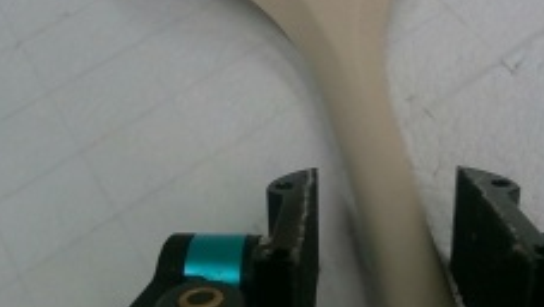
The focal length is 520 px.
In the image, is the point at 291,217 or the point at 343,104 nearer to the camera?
the point at 291,217

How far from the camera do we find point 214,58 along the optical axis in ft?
0.441

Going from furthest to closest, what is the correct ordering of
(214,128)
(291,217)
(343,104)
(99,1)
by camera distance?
(99,1)
(214,128)
(343,104)
(291,217)

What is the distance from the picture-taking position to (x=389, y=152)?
0.317 feet

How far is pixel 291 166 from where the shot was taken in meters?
0.118

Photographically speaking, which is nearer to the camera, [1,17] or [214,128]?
[214,128]

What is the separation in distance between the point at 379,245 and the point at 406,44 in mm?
58

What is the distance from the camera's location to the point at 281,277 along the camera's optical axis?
0.066m

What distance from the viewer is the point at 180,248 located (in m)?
0.080

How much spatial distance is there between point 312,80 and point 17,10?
0.083m

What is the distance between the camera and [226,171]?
4.72 inches

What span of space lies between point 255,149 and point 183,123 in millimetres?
19

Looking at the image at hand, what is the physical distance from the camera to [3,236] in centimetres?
12.1

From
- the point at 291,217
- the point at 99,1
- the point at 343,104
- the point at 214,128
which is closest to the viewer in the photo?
the point at 291,217

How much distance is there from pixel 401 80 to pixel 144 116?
0.203 ft

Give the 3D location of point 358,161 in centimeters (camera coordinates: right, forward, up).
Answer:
(1.6, 9.8, -0.2)

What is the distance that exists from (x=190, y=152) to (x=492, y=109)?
7.1 centimetres

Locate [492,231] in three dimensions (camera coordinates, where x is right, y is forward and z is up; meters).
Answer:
(0.032, 0.073, -0.011)

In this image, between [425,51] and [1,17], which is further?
[1,17]

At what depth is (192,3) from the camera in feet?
0.470

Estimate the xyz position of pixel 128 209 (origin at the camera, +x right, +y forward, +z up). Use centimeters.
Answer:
(-3.1, 11.9, -1.3)

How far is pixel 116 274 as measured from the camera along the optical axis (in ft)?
0.371

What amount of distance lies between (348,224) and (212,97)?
4.7cm
